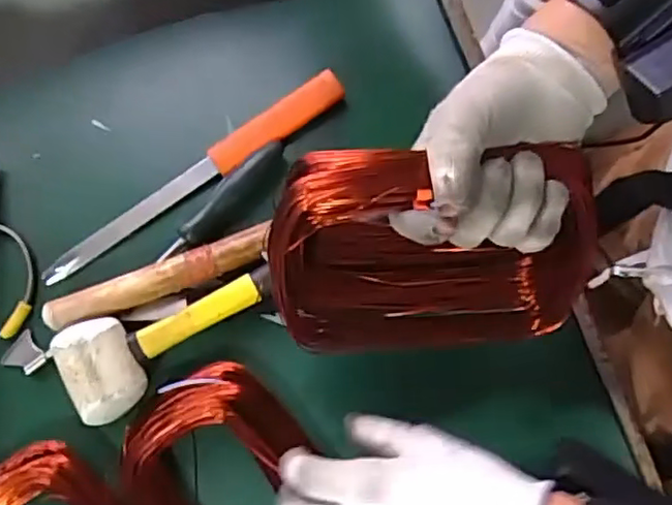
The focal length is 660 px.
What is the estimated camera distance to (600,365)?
49.4 centimetres

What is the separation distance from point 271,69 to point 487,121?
0.275 m

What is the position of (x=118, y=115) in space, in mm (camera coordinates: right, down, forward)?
(-178, -112, 530)

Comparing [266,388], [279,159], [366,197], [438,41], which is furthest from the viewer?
[438,41]

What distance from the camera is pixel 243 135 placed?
51.8cm

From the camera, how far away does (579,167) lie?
349mm

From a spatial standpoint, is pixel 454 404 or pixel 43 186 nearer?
pixel 454 404

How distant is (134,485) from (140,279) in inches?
5.68

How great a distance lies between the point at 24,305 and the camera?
493 mm

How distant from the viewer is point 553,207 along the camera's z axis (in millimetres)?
331

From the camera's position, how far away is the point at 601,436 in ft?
1.596

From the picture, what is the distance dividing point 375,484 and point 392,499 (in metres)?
0.011

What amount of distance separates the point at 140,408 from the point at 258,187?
0.612ft

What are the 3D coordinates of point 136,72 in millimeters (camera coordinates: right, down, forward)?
(-158, -143, 516)

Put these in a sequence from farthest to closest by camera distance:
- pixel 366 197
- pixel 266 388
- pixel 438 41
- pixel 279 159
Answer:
pixel 438 41 > pixel 279 159 > pixel 266 388 > pixel 366 197

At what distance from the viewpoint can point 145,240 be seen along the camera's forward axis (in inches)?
20.20

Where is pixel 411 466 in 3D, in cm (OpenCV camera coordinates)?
(3.9, 11.1, 34.4)

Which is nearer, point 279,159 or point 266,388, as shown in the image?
point 266,388

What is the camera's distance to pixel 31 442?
0.472 metres

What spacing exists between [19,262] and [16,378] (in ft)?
0.295

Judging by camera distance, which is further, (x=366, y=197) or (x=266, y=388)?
(x=266, y=388)

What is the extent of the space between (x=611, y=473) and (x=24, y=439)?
0.393 m

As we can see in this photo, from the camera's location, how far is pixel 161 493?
46.0cm
